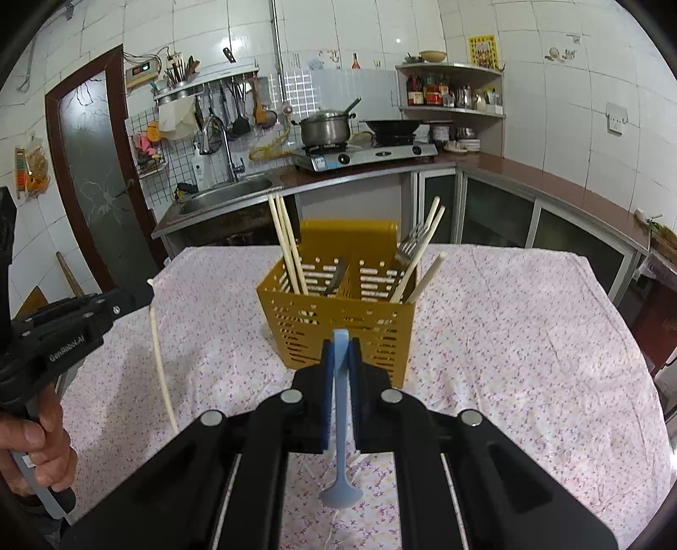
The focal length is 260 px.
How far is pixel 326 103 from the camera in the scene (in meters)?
1.345

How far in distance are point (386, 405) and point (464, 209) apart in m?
1.535

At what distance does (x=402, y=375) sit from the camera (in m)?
0.268

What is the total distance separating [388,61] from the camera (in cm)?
130.7

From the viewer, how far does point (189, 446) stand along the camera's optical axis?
0.051m

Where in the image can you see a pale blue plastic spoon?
(340, 478)

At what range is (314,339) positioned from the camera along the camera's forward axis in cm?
26.8

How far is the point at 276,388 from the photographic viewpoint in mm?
294

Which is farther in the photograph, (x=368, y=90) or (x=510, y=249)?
(x=368, y=90)

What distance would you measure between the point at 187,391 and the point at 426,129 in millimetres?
1945

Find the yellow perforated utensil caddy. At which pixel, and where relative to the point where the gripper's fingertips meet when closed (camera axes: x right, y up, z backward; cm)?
(338, 312), offset (-0.2, 0.5, -10.6)

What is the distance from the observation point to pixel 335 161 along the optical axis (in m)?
1.067

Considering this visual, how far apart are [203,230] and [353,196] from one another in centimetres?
69.6

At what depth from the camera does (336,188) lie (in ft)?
3.678

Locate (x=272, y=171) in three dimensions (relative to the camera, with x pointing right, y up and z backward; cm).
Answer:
(-36.7, 58.5, -132.2)

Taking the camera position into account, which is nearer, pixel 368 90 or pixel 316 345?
pixel 316 345

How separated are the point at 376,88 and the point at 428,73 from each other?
406 millimetres

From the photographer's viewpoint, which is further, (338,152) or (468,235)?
(468,235)

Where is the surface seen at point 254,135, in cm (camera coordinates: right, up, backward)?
(-47.8, 80.7, -126.4)
